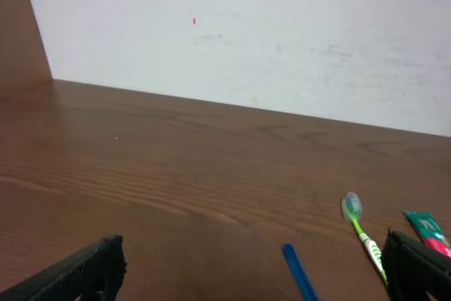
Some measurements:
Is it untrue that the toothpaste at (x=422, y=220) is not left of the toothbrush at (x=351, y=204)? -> no
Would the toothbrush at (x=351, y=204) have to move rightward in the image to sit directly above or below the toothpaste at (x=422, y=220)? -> yes
